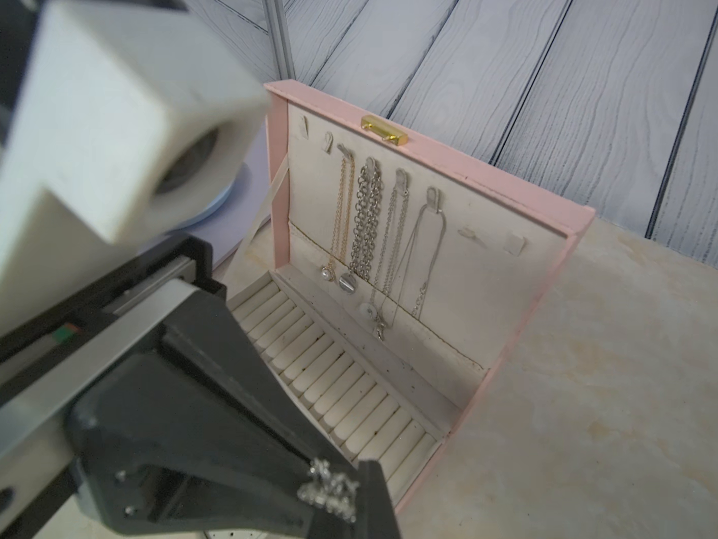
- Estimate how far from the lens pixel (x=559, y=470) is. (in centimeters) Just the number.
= 30.4
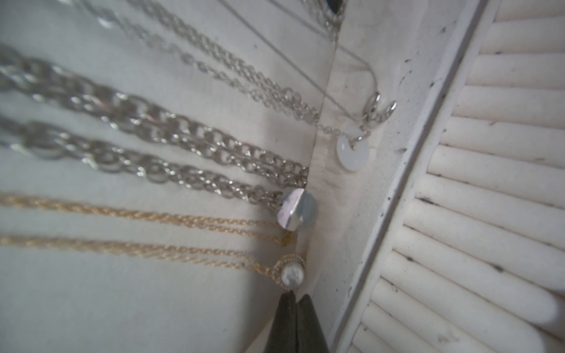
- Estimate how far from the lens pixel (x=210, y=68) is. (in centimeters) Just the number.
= 7.0
